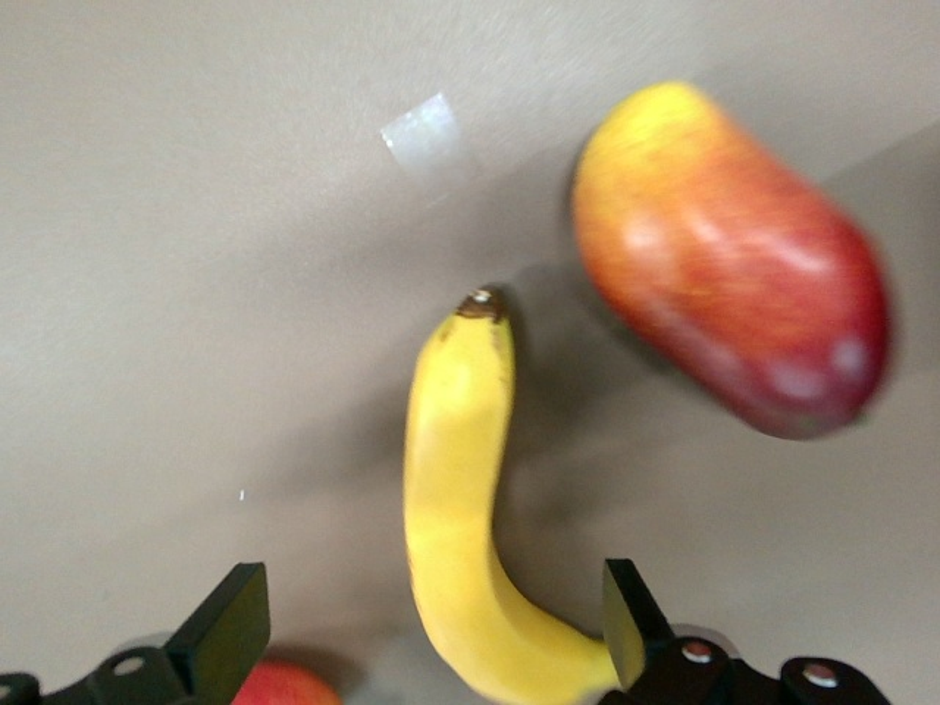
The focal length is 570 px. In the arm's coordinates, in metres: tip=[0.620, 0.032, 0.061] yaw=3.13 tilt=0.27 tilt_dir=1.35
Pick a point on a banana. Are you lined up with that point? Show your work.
Banana: pixel (469, 516)
Going straight down, the gripper lands at: (450, 500)
Error right in the image ≈ 0.006 m
Error up in the image ≈ -0.009 m
Image right, in the arm's axes = (cos(yaw), sin(yaw)) = (cos(3.13), sin(3.13)) = (-1.000, 0.012)
Image up, in the arm's axes = (-sin(yaw), cos(yaw)) = (-0.012, -1.000)
Move = error right * image right + error up * image up = 0.006 * (-1.000, 0.012) + (-0.009) * (-0.012, -1.000) = (-0.006, 0.009) m
Target = tip + move = (0.620, 0.032) + (-0.006, 0.009) = (0.614, 0.041) m
Length of the move = sqrt((-0.006)^2 + 0.009^2) = 0.011 m
Lined up (within 0.02 m)? 0.011 < 0.02, so yes
